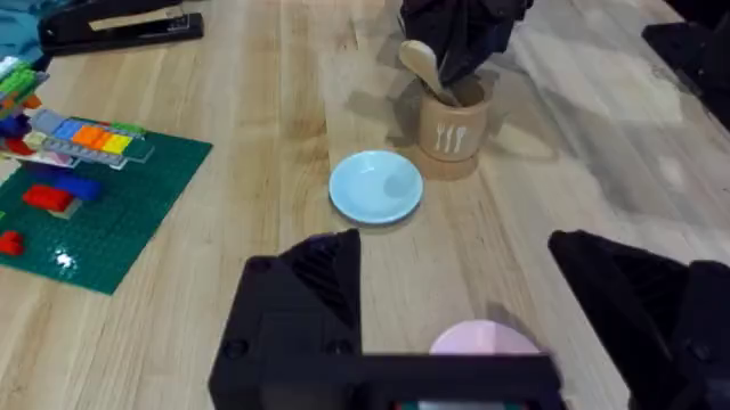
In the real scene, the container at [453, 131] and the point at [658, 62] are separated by 294mm, point to point.
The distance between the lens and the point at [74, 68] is 480mm.
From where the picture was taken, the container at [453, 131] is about 350mm away.
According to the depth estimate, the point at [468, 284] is 308mm from the camera.
